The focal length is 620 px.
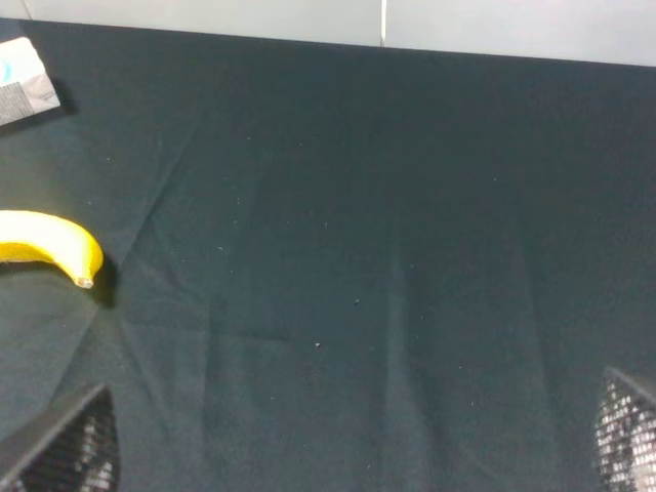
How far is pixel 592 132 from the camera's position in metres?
0.56

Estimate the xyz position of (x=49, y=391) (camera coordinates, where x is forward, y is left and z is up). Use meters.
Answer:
(0.410, 0.182, -0.094)

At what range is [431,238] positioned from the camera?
0.49 m

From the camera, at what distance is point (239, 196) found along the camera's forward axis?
1.720ft

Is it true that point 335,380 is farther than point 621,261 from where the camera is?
No

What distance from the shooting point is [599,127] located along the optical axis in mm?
566

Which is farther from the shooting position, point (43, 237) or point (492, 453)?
point (43, 237)

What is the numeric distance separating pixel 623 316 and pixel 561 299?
0.04m

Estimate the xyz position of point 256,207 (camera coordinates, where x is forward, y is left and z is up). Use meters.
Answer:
(0.514, 0.061, 0.033)

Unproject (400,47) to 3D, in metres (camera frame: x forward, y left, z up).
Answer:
(0.665, -0.074, 0.211)

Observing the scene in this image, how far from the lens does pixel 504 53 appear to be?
2.123ft

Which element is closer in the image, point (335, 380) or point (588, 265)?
point (335, 380)

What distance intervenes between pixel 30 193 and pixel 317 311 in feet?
0.90

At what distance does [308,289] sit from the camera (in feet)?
1.50

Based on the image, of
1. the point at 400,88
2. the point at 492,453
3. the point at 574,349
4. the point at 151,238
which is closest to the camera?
the point at 492,453

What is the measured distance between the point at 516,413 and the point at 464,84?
34.9cm

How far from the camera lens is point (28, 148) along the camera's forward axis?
573mm

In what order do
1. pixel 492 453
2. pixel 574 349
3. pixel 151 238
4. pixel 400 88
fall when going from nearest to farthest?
1. pixel 492 453
2. pixel 574 349
3. pixel 151 238
4. pixel 400 88

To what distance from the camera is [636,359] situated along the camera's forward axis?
41.1 cm

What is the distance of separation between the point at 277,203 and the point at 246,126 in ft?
0.36

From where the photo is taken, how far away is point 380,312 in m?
0.44

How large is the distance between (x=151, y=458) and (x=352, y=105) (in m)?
0.37

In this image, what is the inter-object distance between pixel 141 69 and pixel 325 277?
33.8cm
